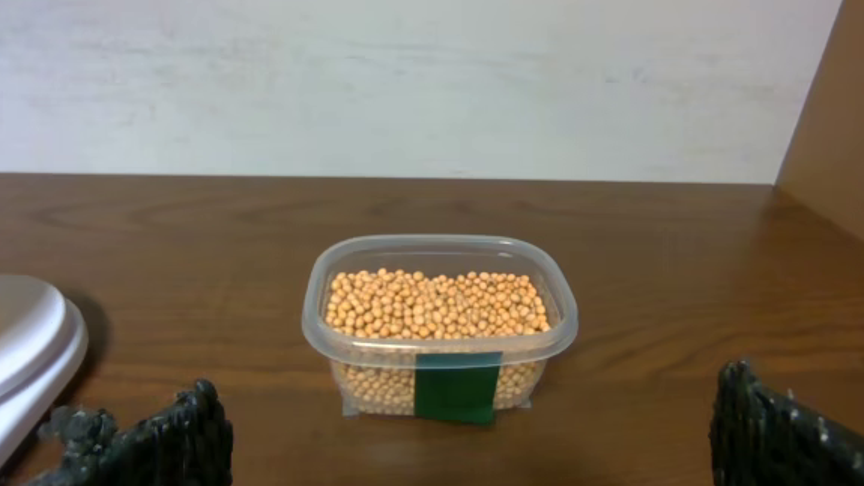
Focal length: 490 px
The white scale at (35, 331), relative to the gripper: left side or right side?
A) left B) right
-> A)
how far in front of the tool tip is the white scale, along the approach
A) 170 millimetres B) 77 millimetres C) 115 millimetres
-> A)
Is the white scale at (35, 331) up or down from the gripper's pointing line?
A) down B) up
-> A)
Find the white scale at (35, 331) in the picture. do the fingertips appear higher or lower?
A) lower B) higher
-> A)
